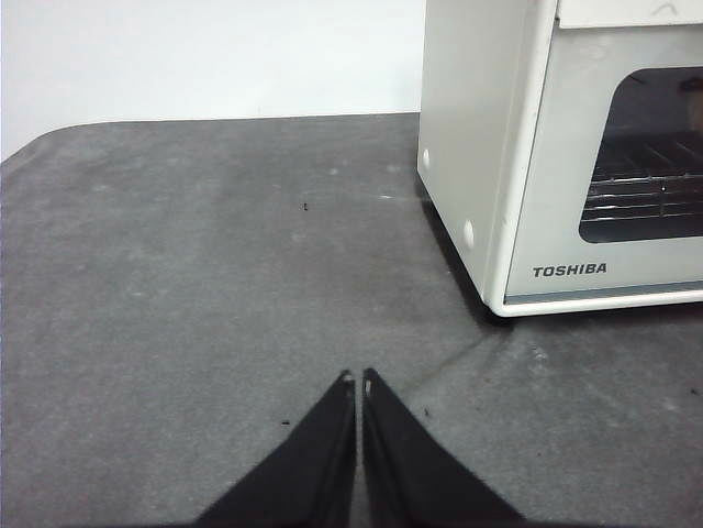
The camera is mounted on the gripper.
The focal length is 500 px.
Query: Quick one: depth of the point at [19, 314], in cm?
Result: 33.6
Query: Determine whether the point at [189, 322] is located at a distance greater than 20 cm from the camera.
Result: Yep
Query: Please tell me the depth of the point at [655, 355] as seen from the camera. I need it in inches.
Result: 11.6
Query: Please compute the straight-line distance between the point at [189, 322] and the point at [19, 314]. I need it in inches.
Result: 4.7
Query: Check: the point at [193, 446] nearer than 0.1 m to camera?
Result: Nope
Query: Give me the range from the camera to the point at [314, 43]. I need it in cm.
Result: 63.6
